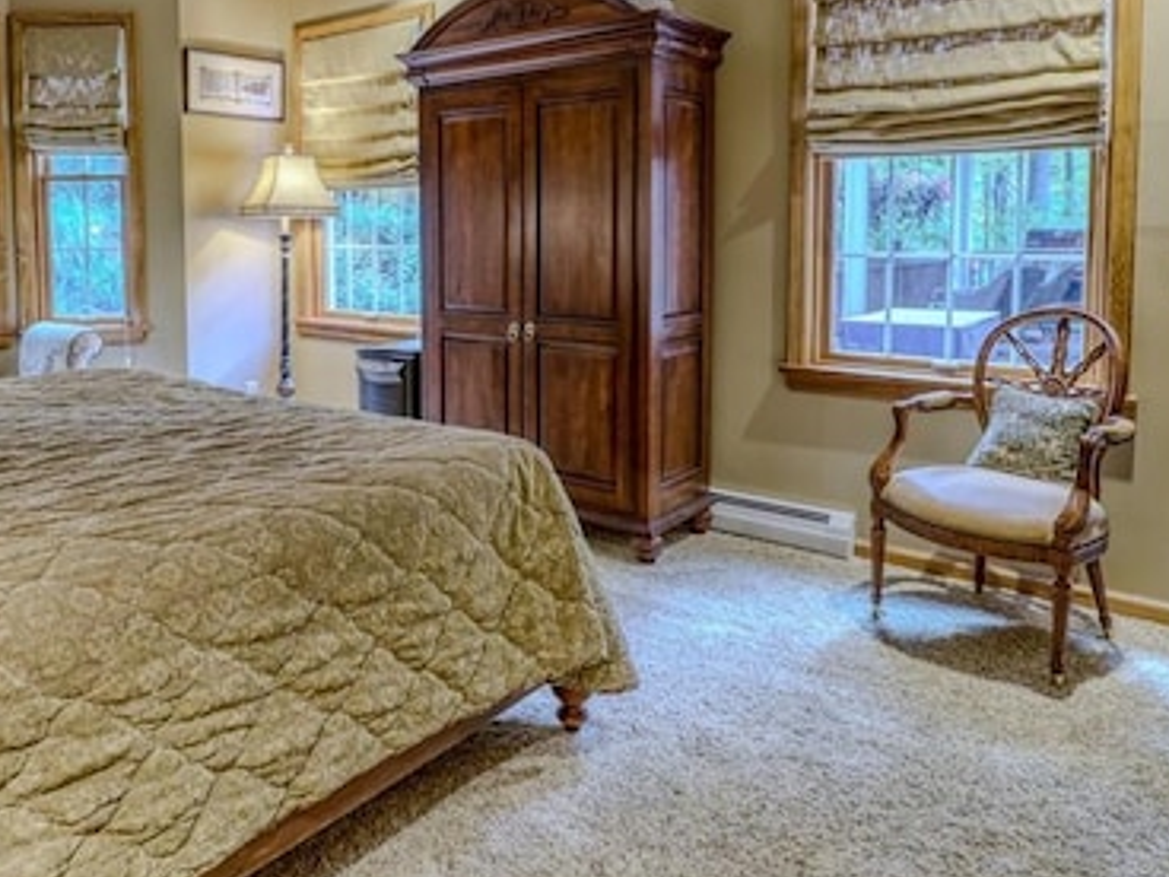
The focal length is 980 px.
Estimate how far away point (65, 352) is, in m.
4.453
